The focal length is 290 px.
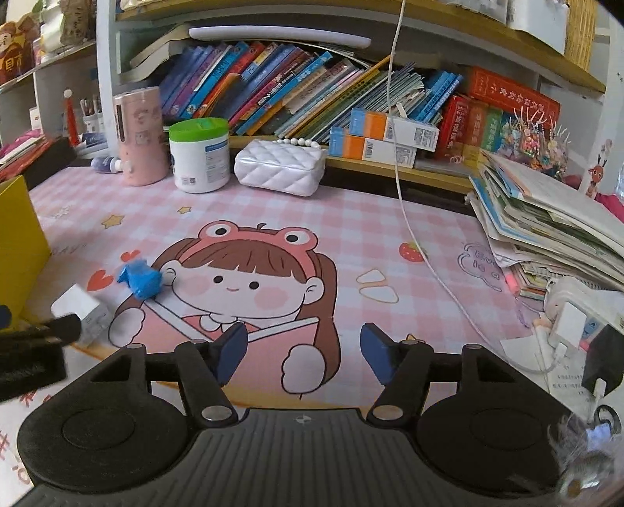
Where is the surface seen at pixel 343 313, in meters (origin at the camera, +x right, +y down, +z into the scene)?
(0.038, 0.049, 0.258)

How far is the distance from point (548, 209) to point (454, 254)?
14.3 centimetres

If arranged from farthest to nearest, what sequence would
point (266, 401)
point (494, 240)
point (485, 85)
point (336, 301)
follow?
point (485, 85) > point (494, 240) > point (336, 301) > point (266, 401)

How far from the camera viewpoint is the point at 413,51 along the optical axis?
0.420 metres

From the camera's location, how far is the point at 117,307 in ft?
0.781

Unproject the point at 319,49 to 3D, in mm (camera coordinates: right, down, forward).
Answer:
(30, -356, 401)

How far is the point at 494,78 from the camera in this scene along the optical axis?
36.5 centimetres

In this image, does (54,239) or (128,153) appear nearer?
(54,239)

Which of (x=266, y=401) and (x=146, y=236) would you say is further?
(x=146, y=236)

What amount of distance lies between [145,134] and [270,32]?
0.264 m

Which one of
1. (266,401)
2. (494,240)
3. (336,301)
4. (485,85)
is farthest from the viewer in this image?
(485,85)

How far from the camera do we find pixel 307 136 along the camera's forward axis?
0.491 metres

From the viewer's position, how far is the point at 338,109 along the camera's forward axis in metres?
0.455

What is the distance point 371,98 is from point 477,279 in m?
0.339

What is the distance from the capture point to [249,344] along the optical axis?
8.87 inches

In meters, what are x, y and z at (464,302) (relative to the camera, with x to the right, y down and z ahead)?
(0.174, 0.046, 0.274)

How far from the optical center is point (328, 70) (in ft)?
1.423

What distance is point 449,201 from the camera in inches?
17.96

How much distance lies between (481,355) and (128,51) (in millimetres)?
695

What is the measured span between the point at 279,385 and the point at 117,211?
0.350m

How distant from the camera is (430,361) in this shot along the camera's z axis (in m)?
0.078

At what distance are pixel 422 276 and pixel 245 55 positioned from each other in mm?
467

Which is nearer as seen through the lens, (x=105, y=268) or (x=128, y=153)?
(x=105, y=268)
